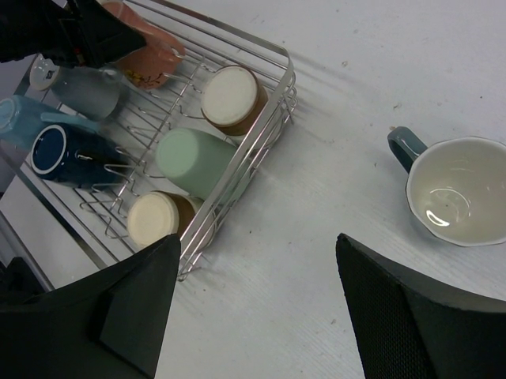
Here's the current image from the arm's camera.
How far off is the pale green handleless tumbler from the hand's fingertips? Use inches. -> 6.6 inches
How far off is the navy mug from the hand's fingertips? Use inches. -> 14.1 inches
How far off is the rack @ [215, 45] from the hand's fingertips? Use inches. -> 16.6 inches
